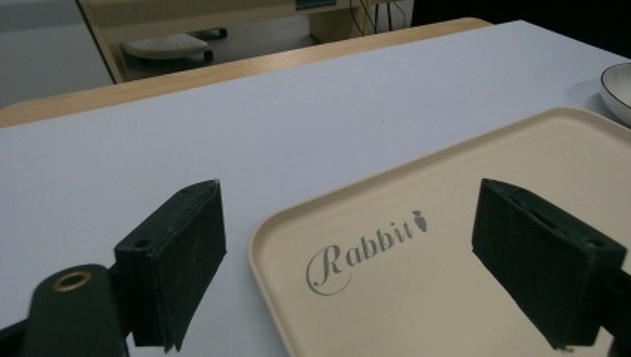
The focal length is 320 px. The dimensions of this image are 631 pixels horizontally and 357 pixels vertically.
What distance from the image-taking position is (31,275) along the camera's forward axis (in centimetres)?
20.9

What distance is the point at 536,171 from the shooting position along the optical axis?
0.932 feet

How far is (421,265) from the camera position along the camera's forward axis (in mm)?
216

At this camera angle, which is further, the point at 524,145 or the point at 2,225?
the point at 524,145

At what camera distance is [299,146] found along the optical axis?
30.9cm

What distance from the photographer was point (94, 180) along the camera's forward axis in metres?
0.274

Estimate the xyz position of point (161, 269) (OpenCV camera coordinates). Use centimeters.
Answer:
(-3.1, 1.8, 6.5)

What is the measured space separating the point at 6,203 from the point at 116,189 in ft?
0.268

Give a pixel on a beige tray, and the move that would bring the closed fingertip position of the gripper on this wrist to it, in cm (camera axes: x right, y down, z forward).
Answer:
[415, 313], offset (5.0, 7.3, 7.9)

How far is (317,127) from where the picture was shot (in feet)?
1.091

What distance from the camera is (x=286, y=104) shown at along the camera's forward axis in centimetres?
36.4

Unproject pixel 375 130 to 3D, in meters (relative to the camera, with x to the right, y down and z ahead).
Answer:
(0.061, -0.049, 0.329)

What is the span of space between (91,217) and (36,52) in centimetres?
116.7

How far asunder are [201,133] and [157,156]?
0.049 m

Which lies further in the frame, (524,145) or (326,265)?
(524,145)

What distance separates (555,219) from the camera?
0.239 feet

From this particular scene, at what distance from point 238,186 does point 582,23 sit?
979mm

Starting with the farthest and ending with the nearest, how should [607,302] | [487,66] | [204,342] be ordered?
[487,66] > [204,342] > [607,302]
